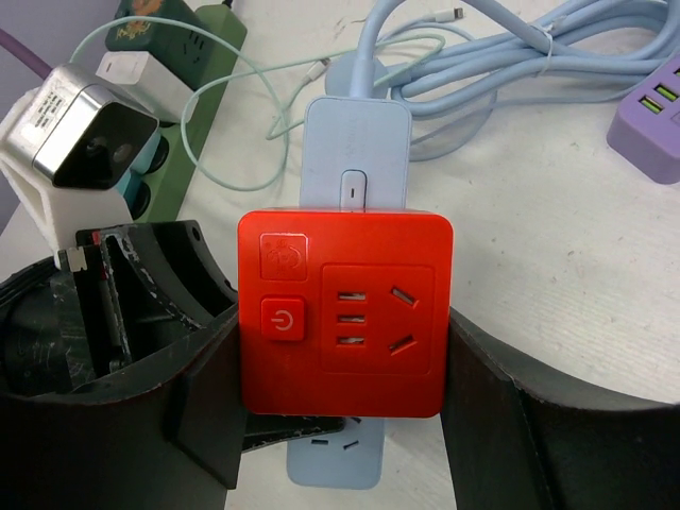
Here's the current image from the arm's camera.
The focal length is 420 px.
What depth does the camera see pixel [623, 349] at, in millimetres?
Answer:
223
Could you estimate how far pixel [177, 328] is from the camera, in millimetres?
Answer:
166
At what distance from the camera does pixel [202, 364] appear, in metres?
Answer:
0.092
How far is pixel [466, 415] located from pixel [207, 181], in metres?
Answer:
0.332
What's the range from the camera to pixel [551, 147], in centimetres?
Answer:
26.4
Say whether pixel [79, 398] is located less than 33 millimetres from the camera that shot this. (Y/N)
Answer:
N
